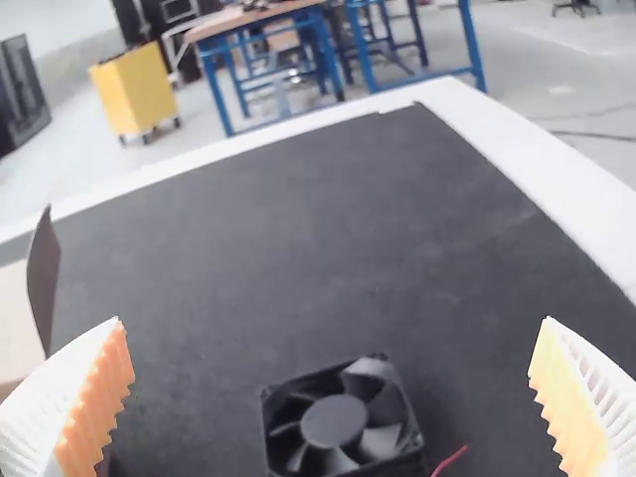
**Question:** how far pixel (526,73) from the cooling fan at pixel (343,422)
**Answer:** The Euclidean distance from pixel (526,73) to the cooling fan at pixel (343,422) measures 3546 mm.

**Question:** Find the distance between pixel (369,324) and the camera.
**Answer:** Pixel (369,324) has a depth from the camera of 438 mm.

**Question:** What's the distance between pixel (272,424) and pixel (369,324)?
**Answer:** The straight-line distance between pixel (272,424) and pixel (369,324) is 136 mm.

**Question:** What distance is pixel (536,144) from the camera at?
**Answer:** Along the camera's viewing axis, pixel (536,144) is 653 mm out.

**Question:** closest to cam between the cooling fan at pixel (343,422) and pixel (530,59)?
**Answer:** Looking at the cooling fan at pixel (343,422) and pixel (530,59), what sits nearer the lens is the cooling fan at pixel (343,422).

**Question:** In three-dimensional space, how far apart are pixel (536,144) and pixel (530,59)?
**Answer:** In the real scene, pixel (536,144) and pixel (530,59) are separated by 3430 mm, point to point.

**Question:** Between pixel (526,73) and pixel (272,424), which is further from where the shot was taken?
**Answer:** For pixel (272,424) versus pixel (526,73), the deeper object is pixel (526,73).

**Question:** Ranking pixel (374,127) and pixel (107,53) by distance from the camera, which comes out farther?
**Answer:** Between pixel (374,127) and pixel (107,53), the object deeper in the scene is pixel (107,53).

